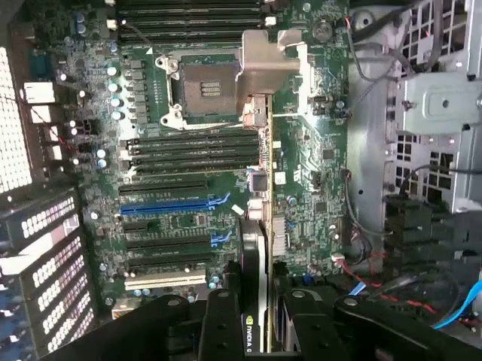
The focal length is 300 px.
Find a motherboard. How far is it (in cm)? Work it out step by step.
Pixel: (205, 124)
Edges: (69, 159), (346, 159)
Apparent size = 346 - 69 = 277 px
True size ~ 28.8 cm
Depth = focal length * true size / apparent size = 300 * 28.8 / 277 = 31.2 cm
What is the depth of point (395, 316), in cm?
9.2
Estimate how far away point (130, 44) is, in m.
0.28
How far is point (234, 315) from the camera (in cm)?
9.2
